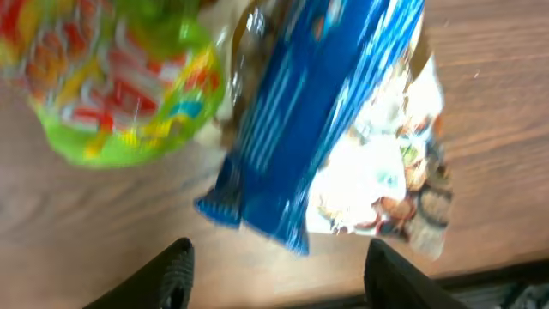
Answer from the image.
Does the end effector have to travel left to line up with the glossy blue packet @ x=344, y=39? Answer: nope
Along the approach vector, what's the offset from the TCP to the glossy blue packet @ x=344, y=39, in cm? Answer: 2.4 centimetres
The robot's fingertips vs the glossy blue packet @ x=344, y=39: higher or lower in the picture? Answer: lower
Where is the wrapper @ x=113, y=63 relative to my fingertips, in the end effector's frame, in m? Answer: left 0.054 metres, up 0.059 metres and forward 0.027 metres
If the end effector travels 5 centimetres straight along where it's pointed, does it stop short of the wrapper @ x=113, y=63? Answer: nope
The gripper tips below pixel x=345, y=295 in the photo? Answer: nope
